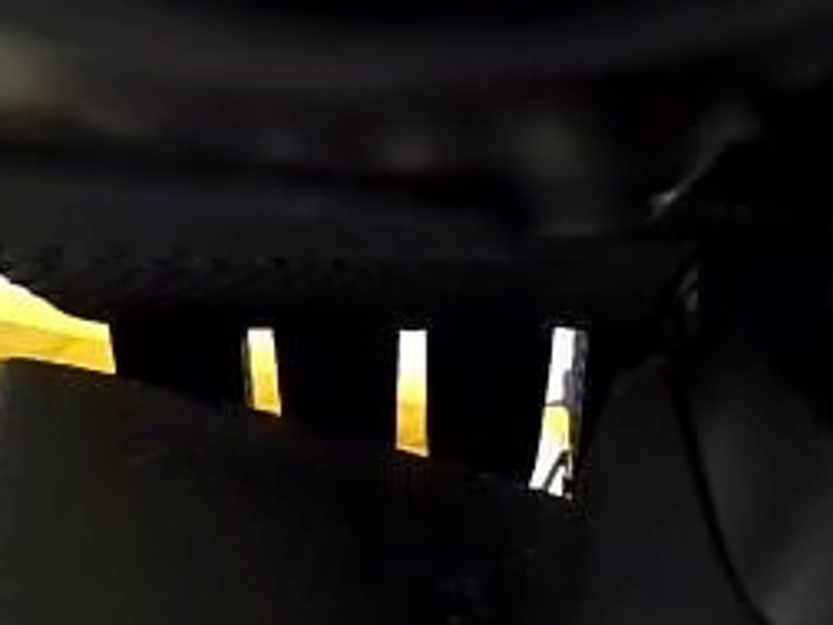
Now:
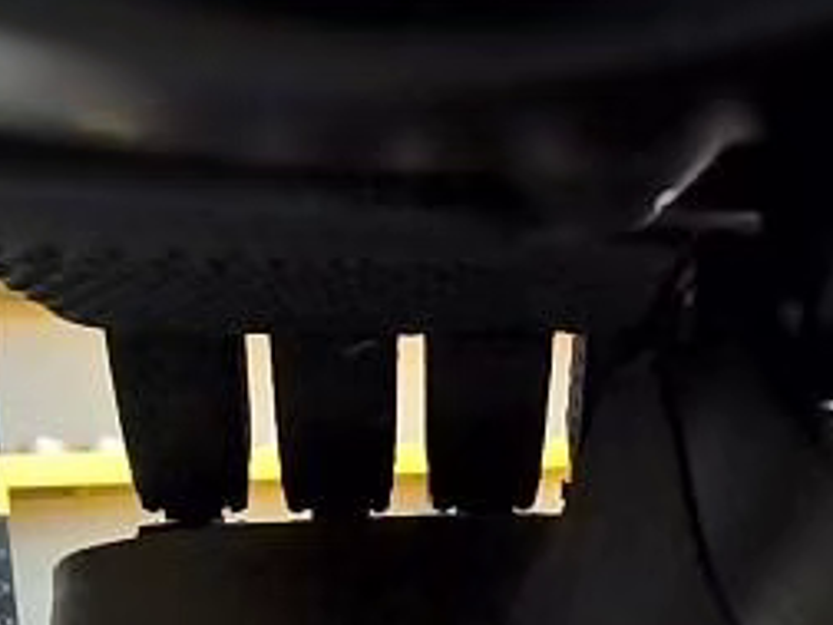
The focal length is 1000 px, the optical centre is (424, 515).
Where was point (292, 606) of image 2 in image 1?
moved
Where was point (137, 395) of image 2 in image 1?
on the gripper
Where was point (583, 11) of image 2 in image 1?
on the gripper
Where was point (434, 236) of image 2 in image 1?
on the gripper
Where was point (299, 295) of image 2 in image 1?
on the gripper
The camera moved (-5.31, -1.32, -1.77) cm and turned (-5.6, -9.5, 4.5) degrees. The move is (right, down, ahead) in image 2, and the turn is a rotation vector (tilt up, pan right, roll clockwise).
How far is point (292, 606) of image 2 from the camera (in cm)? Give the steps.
In image 1: it moved, so can't triangulate
Depth ≈ 10.1 cm
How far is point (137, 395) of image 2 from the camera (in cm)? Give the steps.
In image 1: it moves with the camera, so can't triangulate
Depth ≈ 11.5 cm
